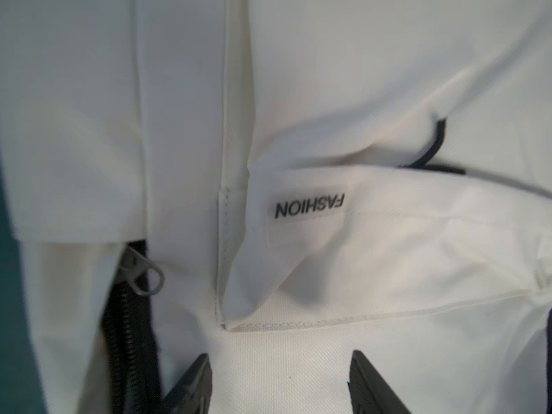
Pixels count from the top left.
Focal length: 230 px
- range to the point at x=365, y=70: 12.3 centimetres
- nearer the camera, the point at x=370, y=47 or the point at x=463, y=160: the point at x=370, y=47
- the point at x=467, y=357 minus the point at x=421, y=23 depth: 3.3 centimetres
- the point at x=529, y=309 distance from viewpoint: 18.5 centimetres
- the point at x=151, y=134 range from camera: 9.1 centimetres
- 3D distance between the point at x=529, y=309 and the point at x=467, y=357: 7.5 centimetres
